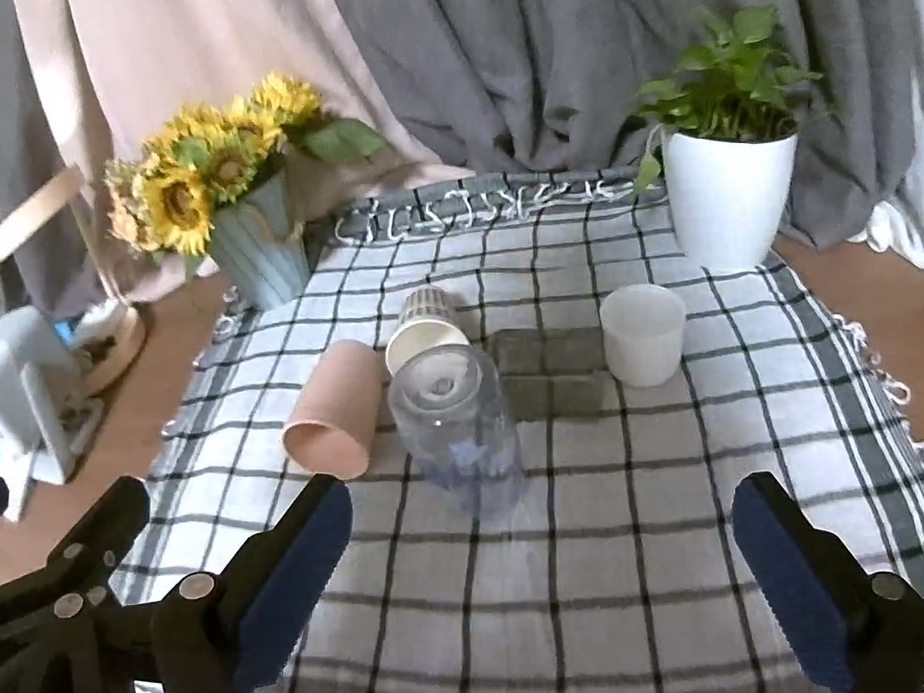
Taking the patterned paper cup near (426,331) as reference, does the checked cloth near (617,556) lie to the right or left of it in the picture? Right
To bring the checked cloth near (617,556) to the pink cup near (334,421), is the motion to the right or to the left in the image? Left
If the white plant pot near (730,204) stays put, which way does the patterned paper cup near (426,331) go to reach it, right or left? Right
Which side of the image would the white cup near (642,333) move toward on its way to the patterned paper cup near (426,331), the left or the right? Left
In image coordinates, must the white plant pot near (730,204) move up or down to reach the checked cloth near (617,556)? Down
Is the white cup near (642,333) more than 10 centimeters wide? Nope
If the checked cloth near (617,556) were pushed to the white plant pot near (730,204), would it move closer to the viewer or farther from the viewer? Farther
